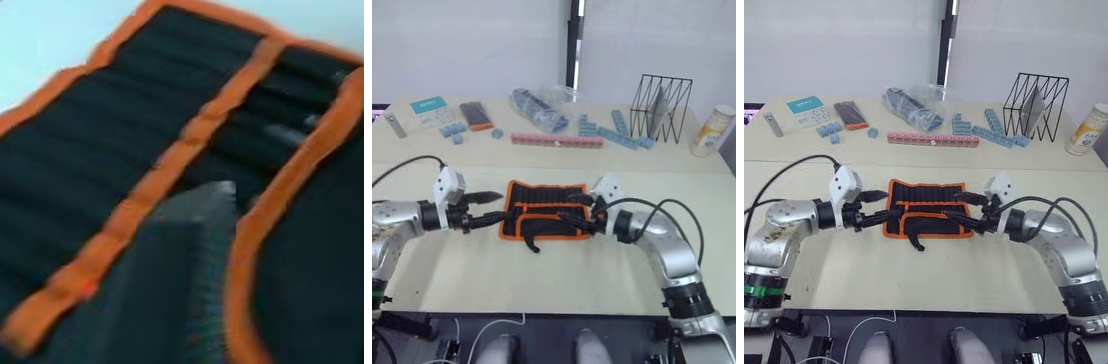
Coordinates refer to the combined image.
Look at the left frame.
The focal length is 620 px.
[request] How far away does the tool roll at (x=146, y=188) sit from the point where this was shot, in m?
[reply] around 0.220 meters
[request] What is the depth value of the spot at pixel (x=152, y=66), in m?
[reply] around 0.273 meters
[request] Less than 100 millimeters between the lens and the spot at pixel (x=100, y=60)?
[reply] no
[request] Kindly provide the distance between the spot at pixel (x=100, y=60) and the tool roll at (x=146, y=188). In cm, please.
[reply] around 8.9 centimeters
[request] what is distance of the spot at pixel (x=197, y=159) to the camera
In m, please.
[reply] around 0.230 meters
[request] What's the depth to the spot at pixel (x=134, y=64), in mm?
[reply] around 275 millimeters
